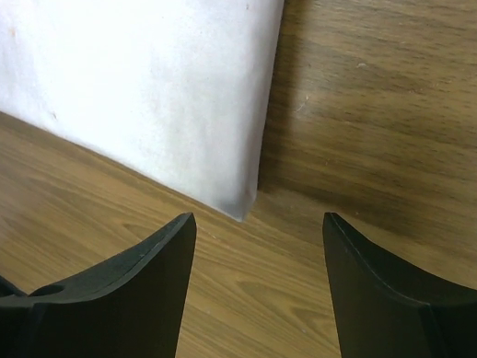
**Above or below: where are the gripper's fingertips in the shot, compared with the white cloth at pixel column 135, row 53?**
Below

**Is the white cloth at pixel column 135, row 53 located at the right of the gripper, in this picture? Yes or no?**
No

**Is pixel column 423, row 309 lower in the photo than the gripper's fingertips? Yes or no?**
Yes

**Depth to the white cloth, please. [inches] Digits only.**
5.9

